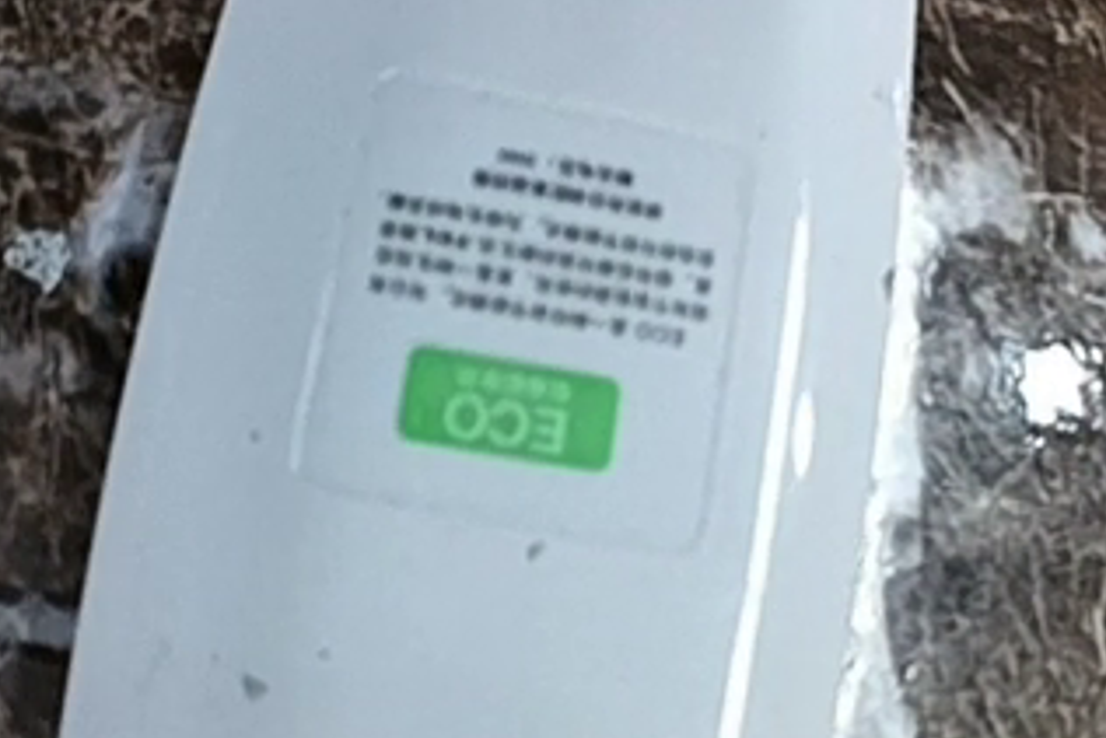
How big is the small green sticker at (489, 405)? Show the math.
Physical size: about 1.5 cm
Opposite edges: (402, 391), (613, 427)
Size in pixels = sqrt((613 - 402)^2 + (427 - 391)^2) = 214 px
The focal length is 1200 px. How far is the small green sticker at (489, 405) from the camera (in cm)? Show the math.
Depth = focal length * physical size / size in pixels = 1200 * 1.5 / 214 = 8.4 cm
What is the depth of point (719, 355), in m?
0.09
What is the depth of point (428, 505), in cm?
8.2
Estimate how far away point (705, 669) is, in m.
0.08
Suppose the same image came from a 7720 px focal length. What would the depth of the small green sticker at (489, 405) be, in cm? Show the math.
Depth = focal length * physical size / size in pixels = 7720 * 1.5 / 214 = 54.1 cm
